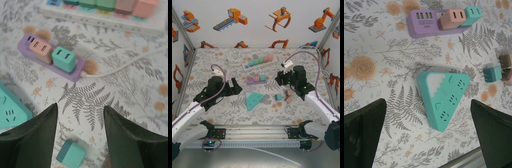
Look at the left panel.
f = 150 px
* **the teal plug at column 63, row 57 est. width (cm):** 5.0
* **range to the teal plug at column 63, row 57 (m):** 0.269
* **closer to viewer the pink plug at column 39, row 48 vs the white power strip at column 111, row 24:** pink plug
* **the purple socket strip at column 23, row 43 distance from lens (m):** 0.335
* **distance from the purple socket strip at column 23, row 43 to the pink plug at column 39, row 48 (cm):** 8.3
